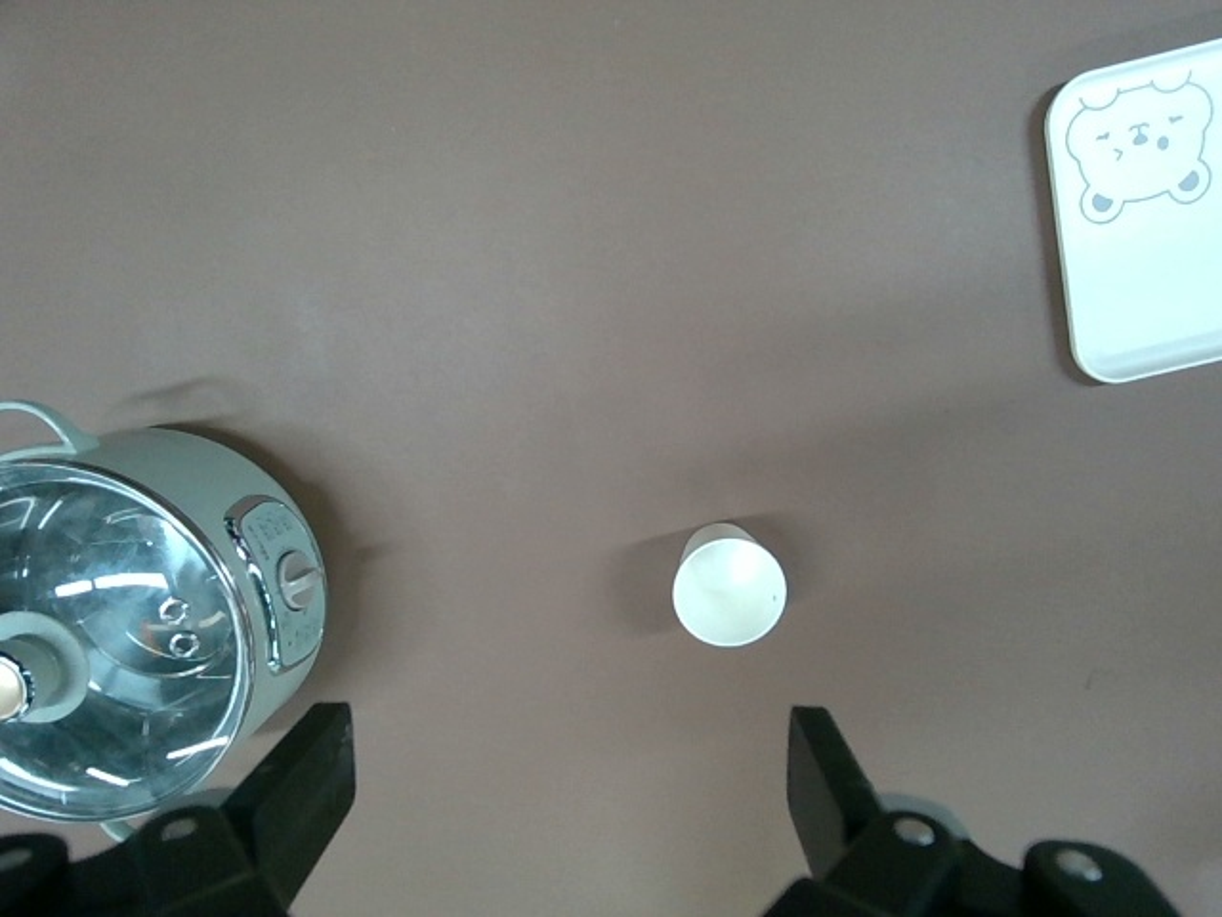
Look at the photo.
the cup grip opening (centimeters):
7.8
